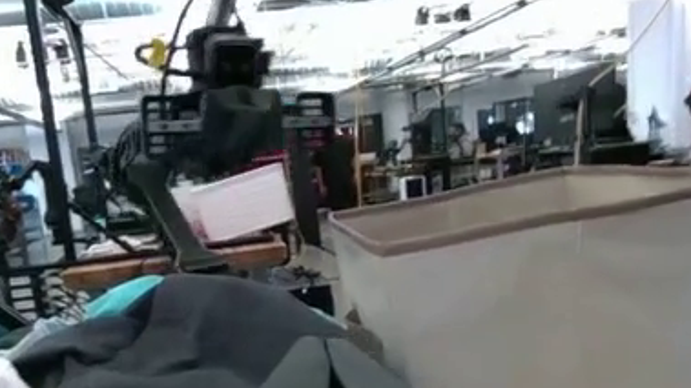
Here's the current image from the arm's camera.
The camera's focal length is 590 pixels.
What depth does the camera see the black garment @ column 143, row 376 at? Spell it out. thirty-nine centimetres
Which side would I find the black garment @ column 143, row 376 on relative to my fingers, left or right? left
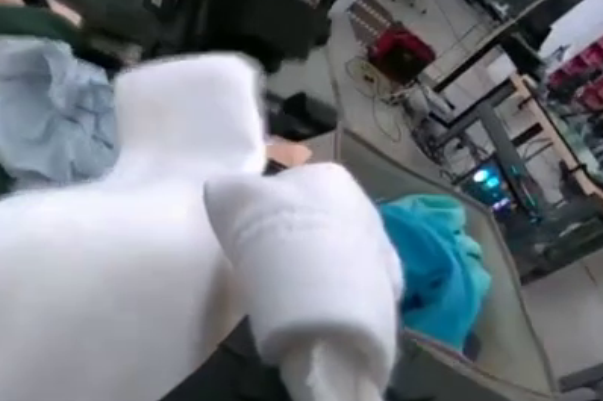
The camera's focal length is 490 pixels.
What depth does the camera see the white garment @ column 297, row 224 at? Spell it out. seven centimetres
